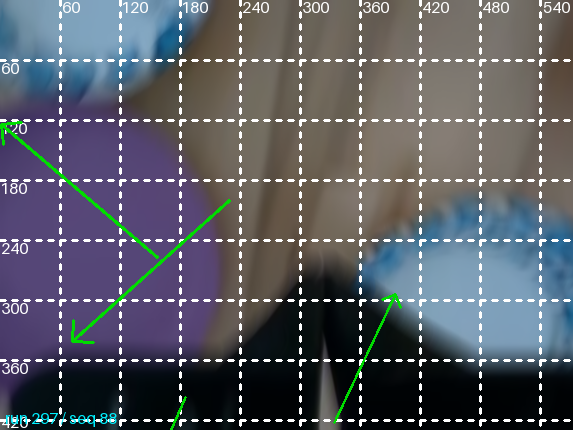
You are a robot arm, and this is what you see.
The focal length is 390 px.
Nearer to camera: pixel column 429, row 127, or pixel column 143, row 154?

It looks like pixel column 143, row 154 is nearer.

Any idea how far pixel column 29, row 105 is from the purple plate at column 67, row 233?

Just about 3.1 in.

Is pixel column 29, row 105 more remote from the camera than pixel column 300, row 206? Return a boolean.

False

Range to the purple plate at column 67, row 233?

Close to 9.8 in.

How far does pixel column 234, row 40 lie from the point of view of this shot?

I'd say 9.5 in.

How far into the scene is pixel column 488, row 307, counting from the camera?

Depth: 10.9 in.

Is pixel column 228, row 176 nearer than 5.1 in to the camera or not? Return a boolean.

False

